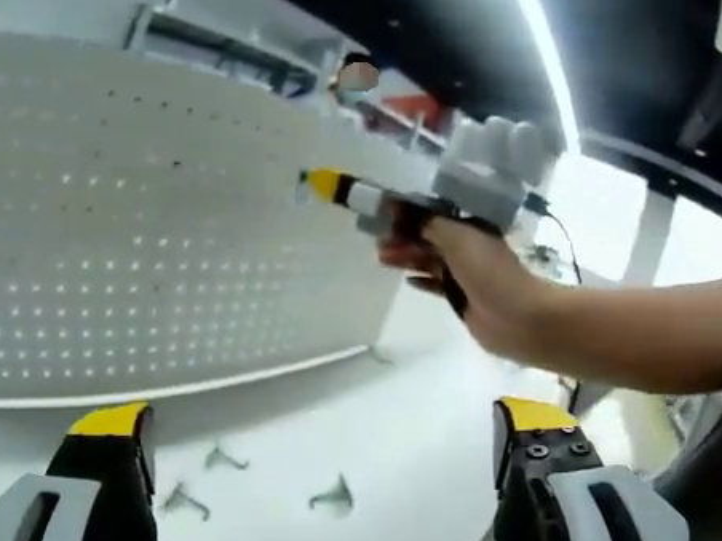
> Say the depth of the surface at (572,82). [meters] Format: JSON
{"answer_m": 2.79}
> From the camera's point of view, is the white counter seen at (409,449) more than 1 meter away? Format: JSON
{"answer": false}
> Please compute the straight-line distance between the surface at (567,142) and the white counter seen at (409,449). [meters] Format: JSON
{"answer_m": 4.95}
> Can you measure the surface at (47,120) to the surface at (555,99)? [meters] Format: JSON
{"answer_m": 4.69}
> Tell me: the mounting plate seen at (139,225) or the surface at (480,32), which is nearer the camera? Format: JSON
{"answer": "mounting plate seen at (139,225)"}
